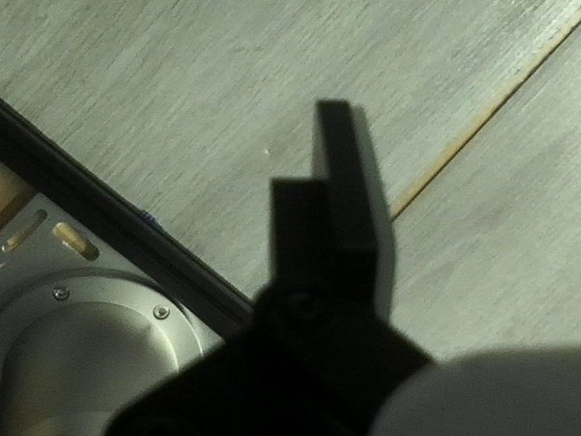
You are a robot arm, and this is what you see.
What distance separates pixel (34,129) from the camera in cm? Leave out the unit.
46.9
How much distance separates the camera from pixel (531,271) in cm? Leave out the unit.
55.5
Am I right that pixel (38,163) is closer to the camera than pixel (426,330), or not? Answer yes or no.
Yes
Quick one: depth of pixel (274,145) in cm? Leave out the unit.
49.7
What's the z-distance of pixel (162,65) from the camera in cm? Leave out the unit.
47.0
Can you estimate how far pixel (34,129) is from pixel (162,65) in cm? Leave out the unit.
7.4
Has pixel (579,98) got more than 100 cm of space between it and the camera? Answer yes or no.
No
